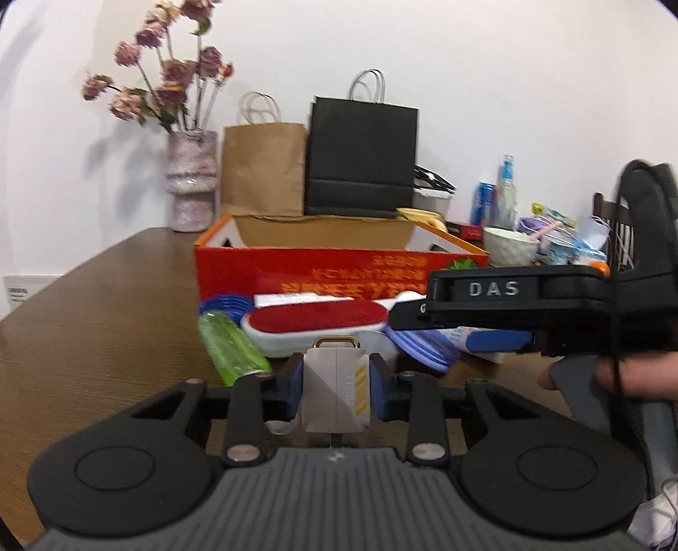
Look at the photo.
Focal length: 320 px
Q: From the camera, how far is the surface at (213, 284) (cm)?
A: 30.4 cm
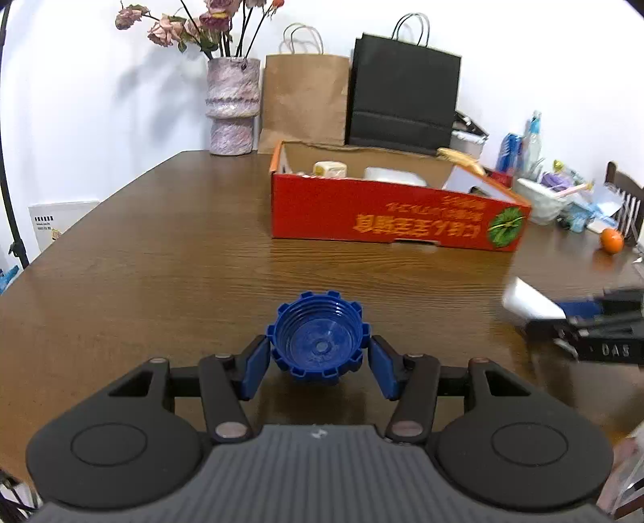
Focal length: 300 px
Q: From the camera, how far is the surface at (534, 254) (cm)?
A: 36.8 cm
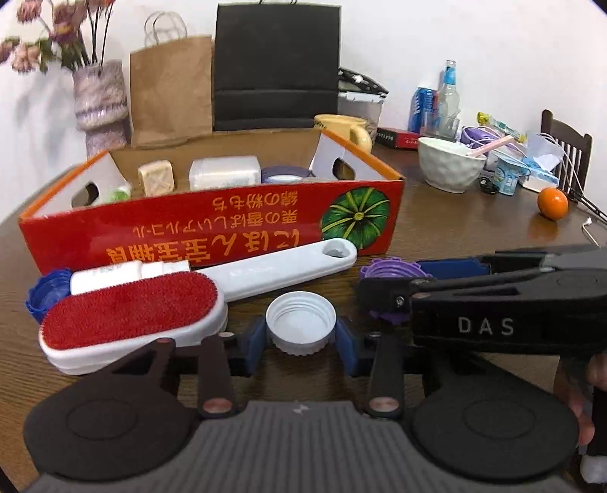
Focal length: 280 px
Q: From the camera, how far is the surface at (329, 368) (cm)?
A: 15.1 cm
